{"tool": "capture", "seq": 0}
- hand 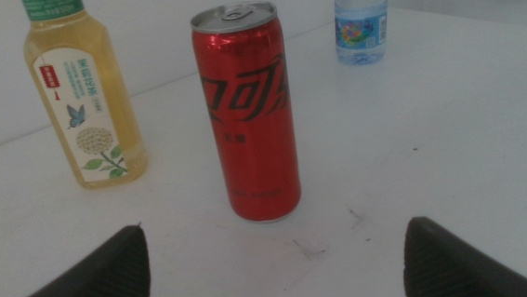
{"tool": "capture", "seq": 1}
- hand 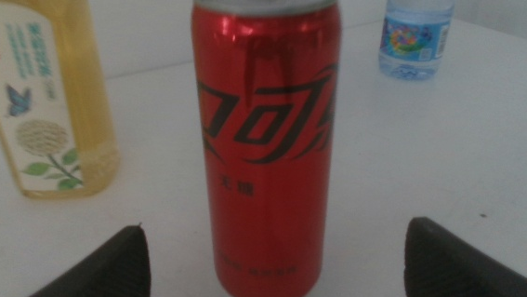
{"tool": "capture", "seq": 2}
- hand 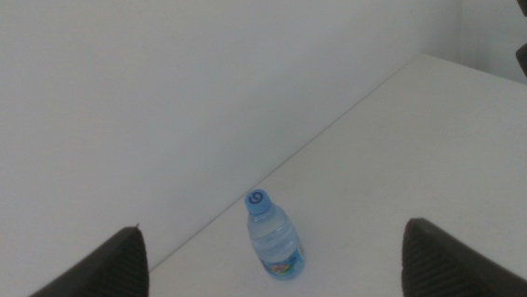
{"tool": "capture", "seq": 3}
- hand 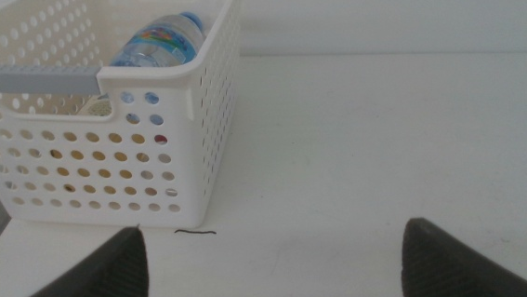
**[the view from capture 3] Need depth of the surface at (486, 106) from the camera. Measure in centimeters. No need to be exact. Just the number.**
48

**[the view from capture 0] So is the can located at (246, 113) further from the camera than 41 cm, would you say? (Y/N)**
N

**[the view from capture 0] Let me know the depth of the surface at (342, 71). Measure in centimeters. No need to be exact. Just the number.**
54

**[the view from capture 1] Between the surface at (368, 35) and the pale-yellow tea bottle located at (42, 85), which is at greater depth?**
surface at (368, 35)

